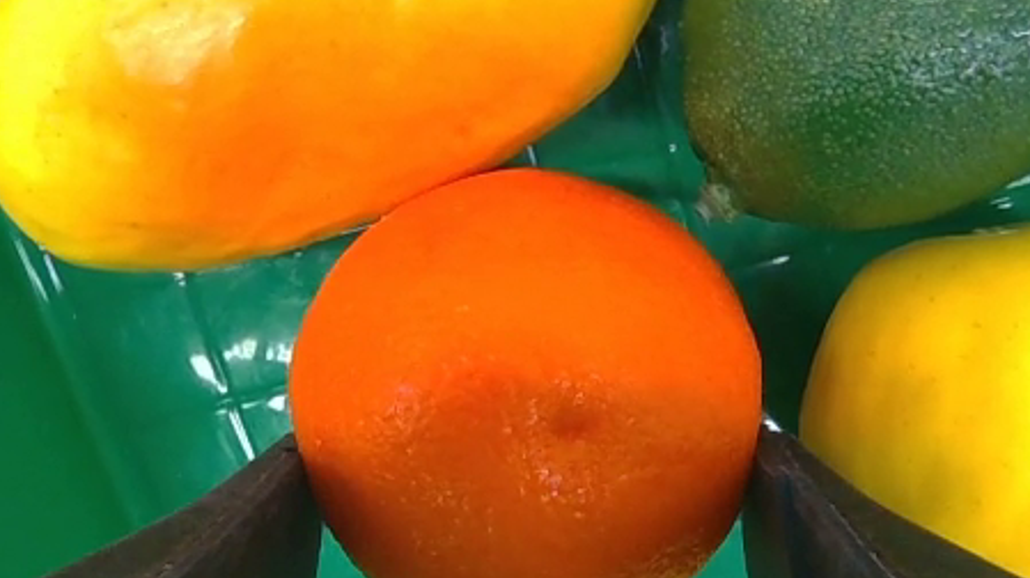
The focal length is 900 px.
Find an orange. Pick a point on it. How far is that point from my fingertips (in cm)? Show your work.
Where the fingertips would meet: pixel (549, 457), depth: about 14.9 cm
Orange: pixel (524, 388), depth: about 11.3 cm
Forward = object depth - fingertip depth = 11.3 - 14.9 = -3.6 cm
Right of the fingertips: about -0.2 cm
Down from the fingertips: about -1.3 cm
Straight-line distance = sqrt(forward^2 + right^2 + down^2) = sqrt((-3.6)^2 + (-0.2)^2 + (-1.3)^2) = 3.8 cm
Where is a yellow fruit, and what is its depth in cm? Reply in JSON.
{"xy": [264, 35], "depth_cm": 11.8}
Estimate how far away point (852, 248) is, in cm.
18.1
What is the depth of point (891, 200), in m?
0.130
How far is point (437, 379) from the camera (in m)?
0.114
